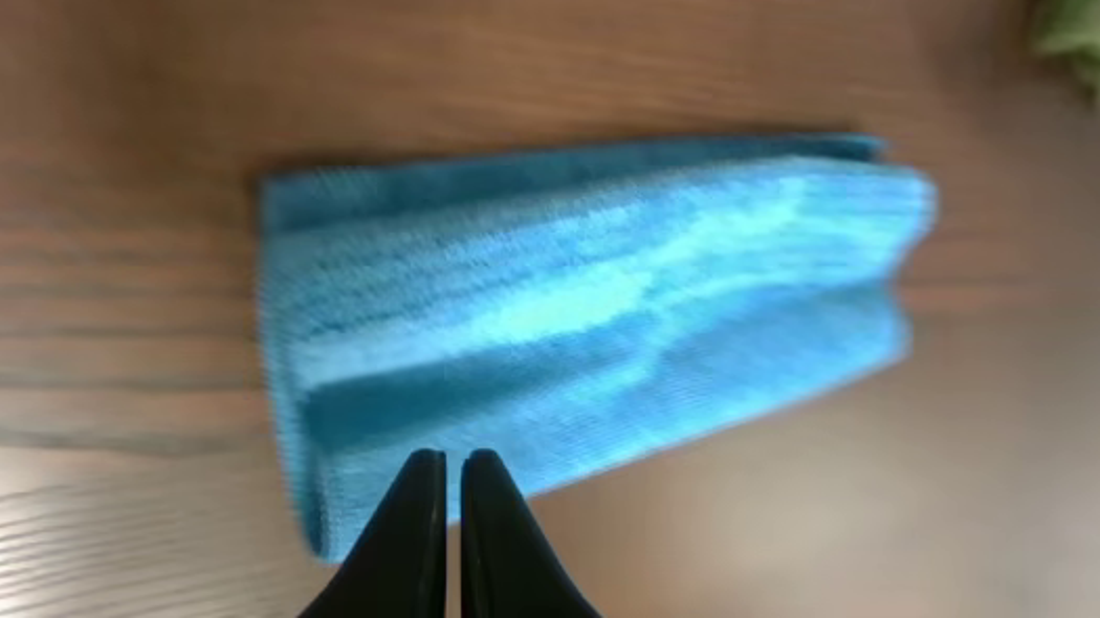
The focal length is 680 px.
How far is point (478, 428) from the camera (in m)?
0.223
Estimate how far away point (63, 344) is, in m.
0.188
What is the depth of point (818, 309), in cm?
30.6
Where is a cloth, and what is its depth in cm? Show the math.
Location: (558, 306)
Endpoints: (586, 149), (614, 466)
Size in pixels = √((614 − 586)² + (466 − 149)²) = 318 px
True size ≈ 11.8 cm
Depth = focal length × true size / size in pixels = 680 × 11.8 / 318 = 25.2 cm
